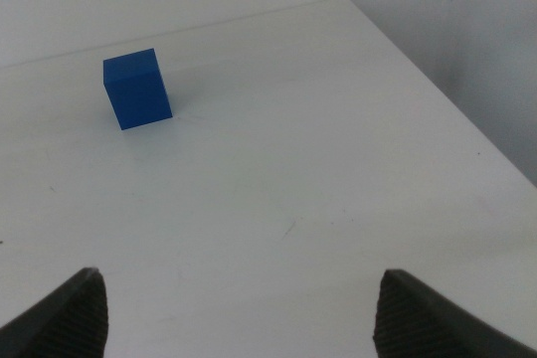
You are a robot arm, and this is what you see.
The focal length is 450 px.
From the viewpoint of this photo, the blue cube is 40.8 centimetres away.
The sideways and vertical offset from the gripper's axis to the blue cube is 8.4 centimetres to the left and 1.5 centimetres up.
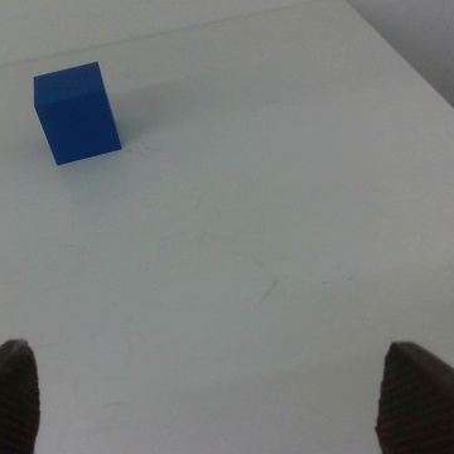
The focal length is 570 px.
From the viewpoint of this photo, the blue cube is 40.7 centimetres away.
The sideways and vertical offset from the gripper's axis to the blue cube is 8.4 centimetres to the left and 1.5 centimetres up.
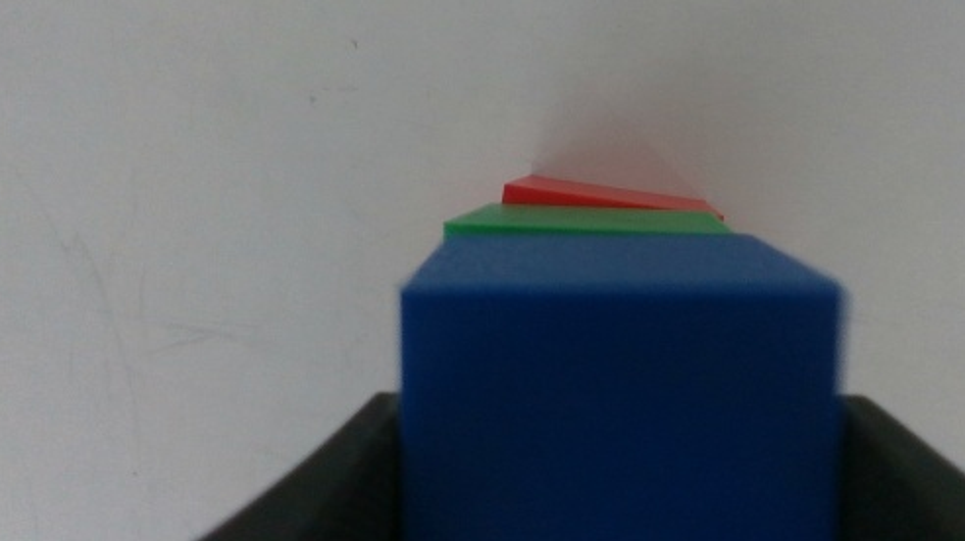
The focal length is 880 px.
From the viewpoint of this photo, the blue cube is 10.1 centimetres away.
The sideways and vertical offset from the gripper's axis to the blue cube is 0.0 centimetres to the right and 1.8 centimetres up.
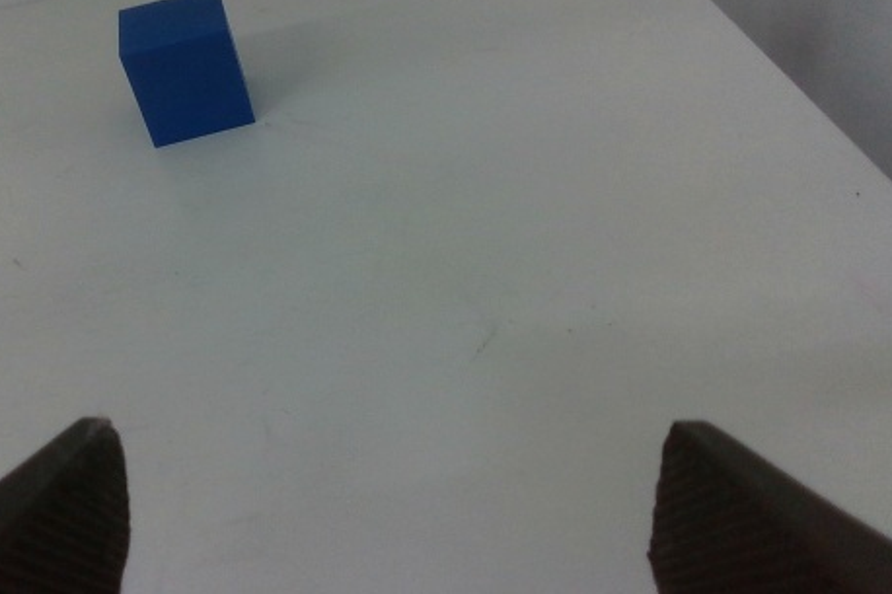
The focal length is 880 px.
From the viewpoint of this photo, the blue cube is 40.2 centimetres away.
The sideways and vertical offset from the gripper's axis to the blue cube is 8.4 centimetres to the left and 2.1 centimetres up.
